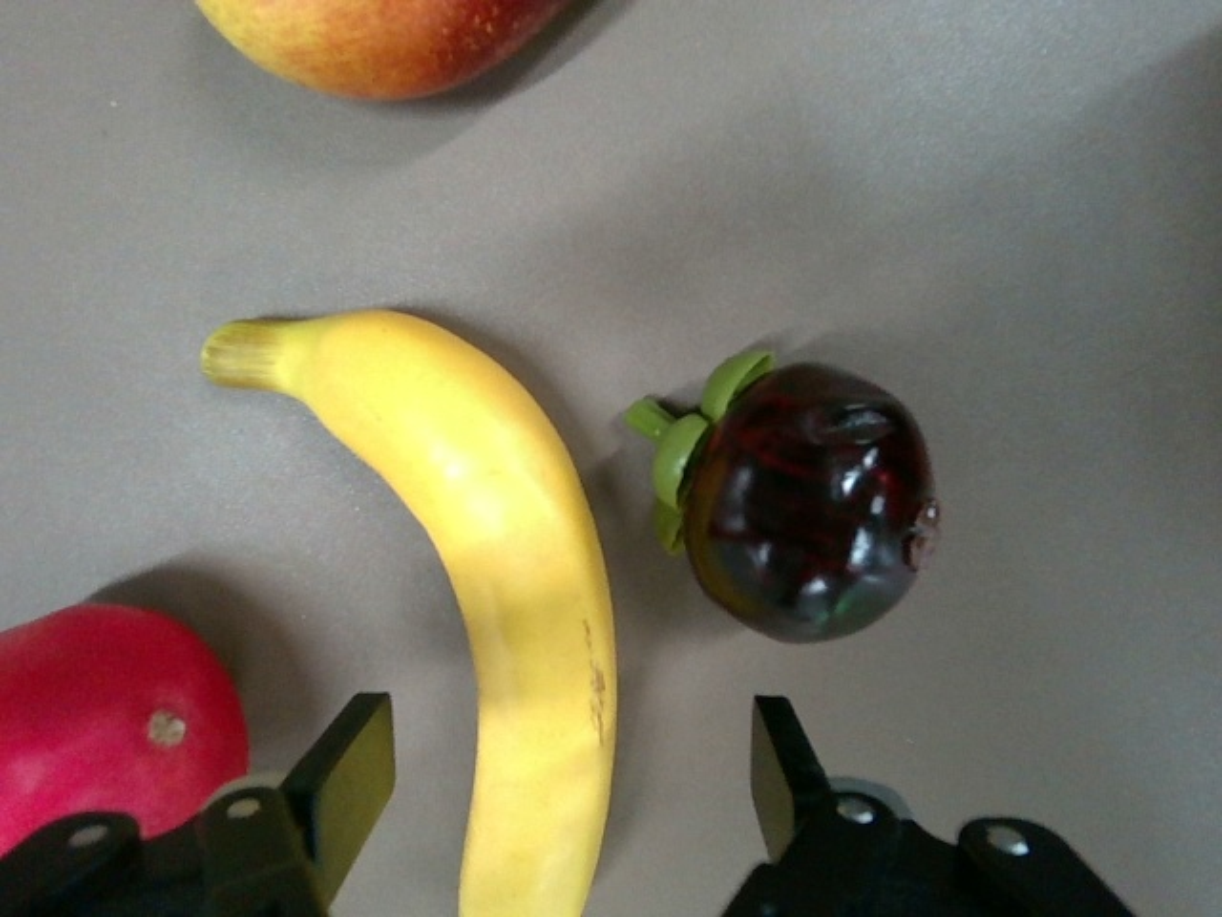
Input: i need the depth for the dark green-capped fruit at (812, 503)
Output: approx. 5.8 in
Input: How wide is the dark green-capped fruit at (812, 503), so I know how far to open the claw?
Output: approx. 2.0 in
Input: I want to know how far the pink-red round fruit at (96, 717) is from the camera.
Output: approx. 6.2 in
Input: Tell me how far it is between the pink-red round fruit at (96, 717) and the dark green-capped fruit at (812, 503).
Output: approx. 6.3 in
